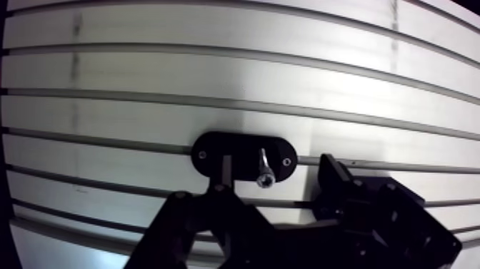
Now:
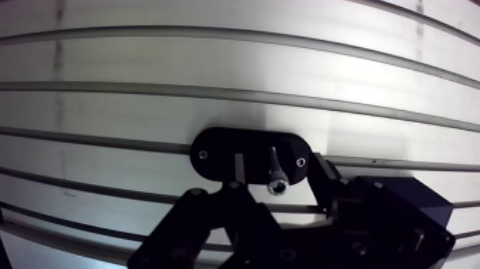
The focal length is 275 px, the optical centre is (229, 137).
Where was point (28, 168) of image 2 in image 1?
[42, 167]
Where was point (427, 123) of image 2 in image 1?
[402, 128]
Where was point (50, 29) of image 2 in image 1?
[67, 42]
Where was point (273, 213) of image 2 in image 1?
[262, 211]
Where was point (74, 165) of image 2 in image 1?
[87, 164]
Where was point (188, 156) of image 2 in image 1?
[189, 156]
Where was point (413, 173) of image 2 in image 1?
[390, 173]
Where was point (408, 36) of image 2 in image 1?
[384, 52]
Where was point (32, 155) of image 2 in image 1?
[47, 155]
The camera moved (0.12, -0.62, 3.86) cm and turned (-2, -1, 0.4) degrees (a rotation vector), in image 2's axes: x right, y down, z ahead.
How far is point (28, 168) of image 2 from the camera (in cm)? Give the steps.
In image 1: (42, 167)
Lens distortion: too large to triangulate
Estimated depth ~ 24.1 cm
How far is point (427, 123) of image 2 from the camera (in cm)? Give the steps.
In image 1: (402, 128)
Lens distortion: too large to triangulate
Estimated depth ~ 22.8 cm
